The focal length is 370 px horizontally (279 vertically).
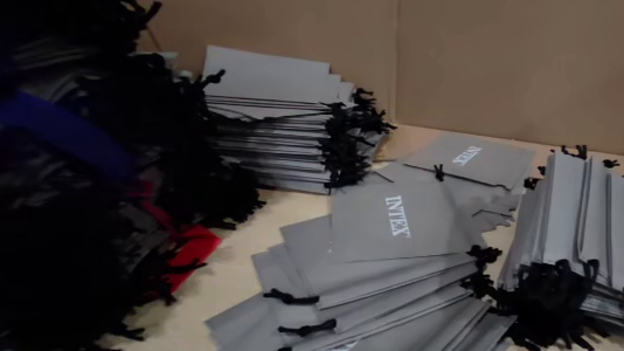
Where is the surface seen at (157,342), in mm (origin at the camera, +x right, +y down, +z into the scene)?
(-123, 186, 338)

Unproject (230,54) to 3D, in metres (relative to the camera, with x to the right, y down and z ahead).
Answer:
(-0.102, -0.229, 0.637)

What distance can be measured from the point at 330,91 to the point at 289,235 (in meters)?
0.316

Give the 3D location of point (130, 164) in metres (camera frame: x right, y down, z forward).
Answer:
(-0.138, -0.007, 0.367)

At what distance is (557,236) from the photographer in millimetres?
225

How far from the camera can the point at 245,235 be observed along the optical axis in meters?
0.451

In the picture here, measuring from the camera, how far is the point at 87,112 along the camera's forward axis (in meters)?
0.334

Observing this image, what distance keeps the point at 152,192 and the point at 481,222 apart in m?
0.340

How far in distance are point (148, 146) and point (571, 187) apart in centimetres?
36.5

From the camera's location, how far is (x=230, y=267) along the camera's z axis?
40.7cm

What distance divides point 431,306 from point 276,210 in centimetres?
25.8

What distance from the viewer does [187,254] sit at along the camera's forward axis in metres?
0.432

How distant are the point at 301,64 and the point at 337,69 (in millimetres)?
85

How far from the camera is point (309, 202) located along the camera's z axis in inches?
19.64

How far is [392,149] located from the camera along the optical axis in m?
0.602

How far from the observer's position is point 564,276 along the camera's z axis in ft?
0.676

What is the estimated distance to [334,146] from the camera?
1.585ft
